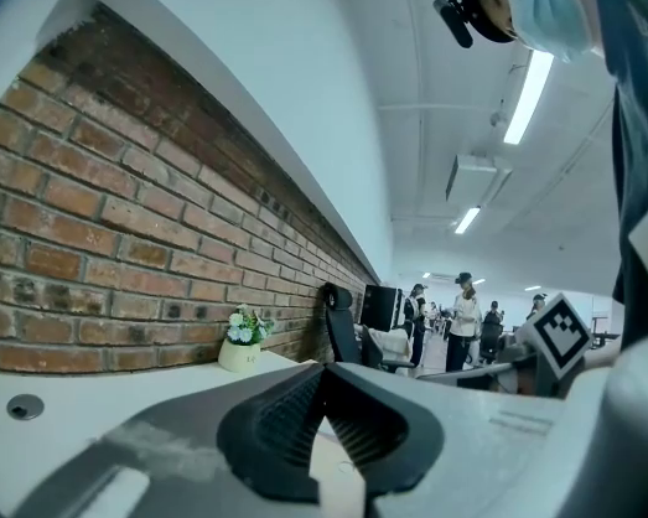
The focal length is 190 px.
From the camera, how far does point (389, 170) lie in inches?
105.92

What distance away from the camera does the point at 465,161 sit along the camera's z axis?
1861mm

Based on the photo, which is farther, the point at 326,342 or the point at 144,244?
the point at 326,342

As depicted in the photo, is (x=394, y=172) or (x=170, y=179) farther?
(x=394, y=172)

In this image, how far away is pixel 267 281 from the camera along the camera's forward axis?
2.234 ft

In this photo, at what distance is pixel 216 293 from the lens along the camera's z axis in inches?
18.82

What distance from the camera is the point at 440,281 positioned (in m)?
4.308

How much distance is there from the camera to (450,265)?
413.7 cm

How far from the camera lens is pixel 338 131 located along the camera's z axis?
2.688 ft

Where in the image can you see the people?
(462, 320)

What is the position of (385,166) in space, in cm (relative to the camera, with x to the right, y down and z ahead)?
(84.0, -125.5, 234.6)

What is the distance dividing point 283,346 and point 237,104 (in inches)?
35.34

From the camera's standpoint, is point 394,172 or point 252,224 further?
point 394,172

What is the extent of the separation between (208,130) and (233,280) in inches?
17.15

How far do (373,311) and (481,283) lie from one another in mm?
3965

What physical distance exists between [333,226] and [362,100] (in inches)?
39.69

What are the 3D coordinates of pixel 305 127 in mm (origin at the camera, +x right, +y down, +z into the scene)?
(-59, -442, 553)

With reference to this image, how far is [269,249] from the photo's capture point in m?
0.682
